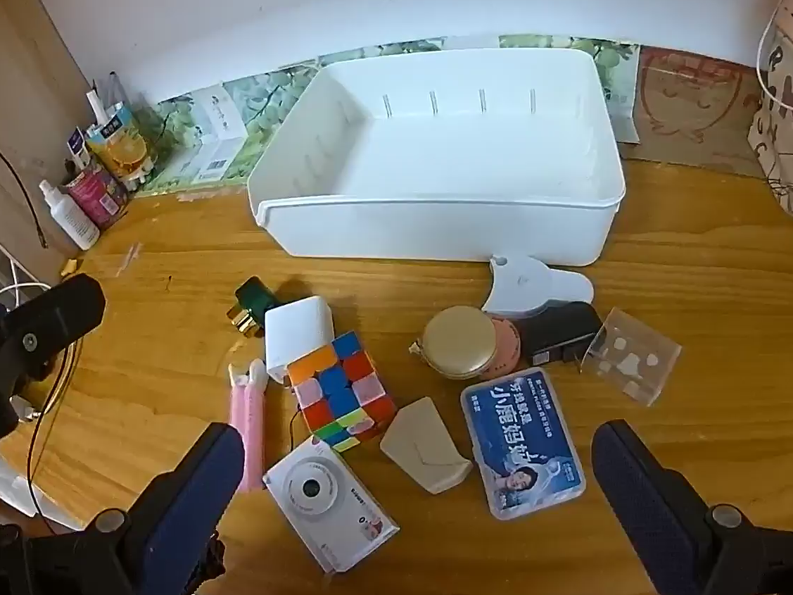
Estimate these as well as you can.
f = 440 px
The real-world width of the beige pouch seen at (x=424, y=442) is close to 3.9 cm.
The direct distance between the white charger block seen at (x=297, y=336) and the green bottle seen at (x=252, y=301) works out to 5.7 cm.
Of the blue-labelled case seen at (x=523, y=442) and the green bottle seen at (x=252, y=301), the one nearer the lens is the blue-labelled case.
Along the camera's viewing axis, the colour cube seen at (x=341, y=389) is 26.6 cm out.
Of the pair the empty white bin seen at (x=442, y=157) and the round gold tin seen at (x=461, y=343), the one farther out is the empty white bin.
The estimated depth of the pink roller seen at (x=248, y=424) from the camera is 29.8 cm.
